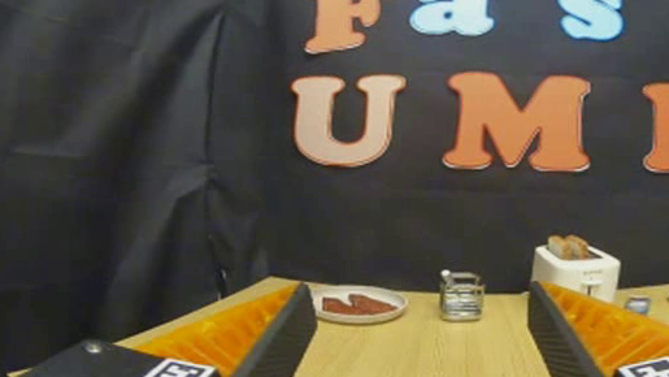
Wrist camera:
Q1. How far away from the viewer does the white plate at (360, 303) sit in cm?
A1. 81.6 cm.

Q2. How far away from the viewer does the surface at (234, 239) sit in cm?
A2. 109.5 cm.

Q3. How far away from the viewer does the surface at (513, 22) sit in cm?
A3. 85.7 cm.

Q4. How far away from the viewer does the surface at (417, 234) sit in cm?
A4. 95.1 cm.

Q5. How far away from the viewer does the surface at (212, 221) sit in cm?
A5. 110.4 cm.

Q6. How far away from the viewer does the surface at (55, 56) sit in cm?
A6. 69.0 cm.

